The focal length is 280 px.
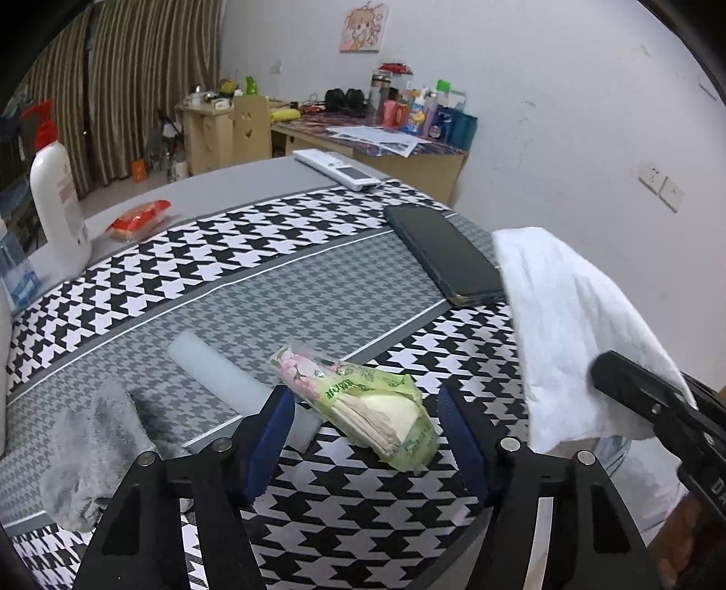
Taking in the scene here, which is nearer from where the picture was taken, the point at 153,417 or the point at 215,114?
the point at 153,417

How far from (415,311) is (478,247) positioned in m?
0.16

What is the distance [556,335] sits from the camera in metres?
0.10

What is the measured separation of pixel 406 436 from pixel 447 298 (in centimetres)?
14.3

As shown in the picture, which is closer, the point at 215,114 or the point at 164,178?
the point at 215,114

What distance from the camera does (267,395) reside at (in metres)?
0.14

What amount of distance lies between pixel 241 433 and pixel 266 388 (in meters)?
0.06

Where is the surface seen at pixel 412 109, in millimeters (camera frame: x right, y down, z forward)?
(176, -772, 824)

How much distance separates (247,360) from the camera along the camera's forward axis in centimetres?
15.8

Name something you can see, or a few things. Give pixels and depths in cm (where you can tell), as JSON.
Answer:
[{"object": "green tissue packet", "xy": [363, 404], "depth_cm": 11.6}, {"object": "crumpled grey cloth", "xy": [91, 454]}, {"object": "table", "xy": [272, 182], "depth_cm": 34.2}, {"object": "white pump bottle", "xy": [57, 200]}, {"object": "orange packet", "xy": [141, 218], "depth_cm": 21.0}, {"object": "dark phone", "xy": [445, 254], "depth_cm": 25.3}]

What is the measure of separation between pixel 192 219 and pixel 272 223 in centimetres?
9.8

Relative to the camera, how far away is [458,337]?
7.90 inches

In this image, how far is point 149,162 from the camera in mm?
2044

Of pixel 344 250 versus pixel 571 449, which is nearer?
pixel 571 449

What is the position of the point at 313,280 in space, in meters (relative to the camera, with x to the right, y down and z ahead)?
(-0.040, -0.028, 0.216)

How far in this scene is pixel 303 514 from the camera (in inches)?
4.15

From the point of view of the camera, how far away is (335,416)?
11.8cm

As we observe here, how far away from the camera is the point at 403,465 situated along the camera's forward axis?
0.371 ft
